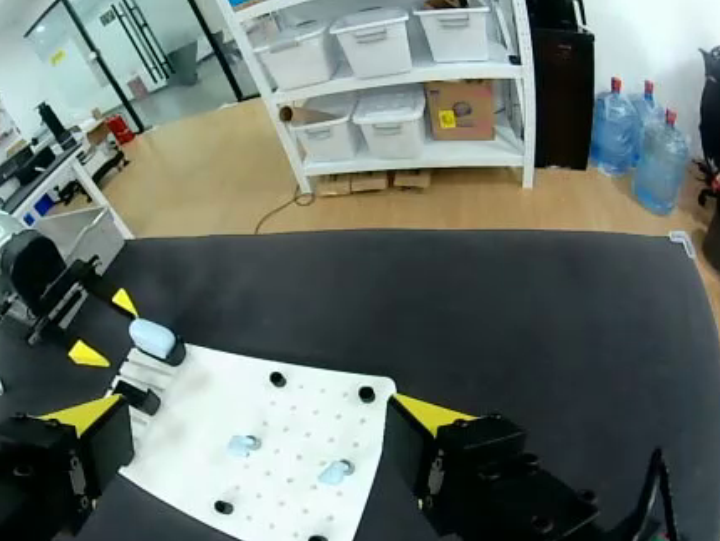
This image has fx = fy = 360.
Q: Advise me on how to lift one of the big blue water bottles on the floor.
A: Bend your knees and lift it with both hands, keeping it close to your body, as it may be heavy.
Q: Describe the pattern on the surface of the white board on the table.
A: Rows of small grey dots
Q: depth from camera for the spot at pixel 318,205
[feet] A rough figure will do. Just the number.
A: 6
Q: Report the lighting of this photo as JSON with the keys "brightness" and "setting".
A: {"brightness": "bright", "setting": "indoor"}
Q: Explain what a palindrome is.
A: A palindrome is a word or phrase that reads the same forwards and backwards, such as "level".
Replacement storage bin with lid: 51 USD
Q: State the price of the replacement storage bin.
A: 51 USD
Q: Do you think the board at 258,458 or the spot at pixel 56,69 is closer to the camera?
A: board at 258,458
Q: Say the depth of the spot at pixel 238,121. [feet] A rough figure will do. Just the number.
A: 9
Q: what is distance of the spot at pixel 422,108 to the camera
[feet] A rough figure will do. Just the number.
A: 5
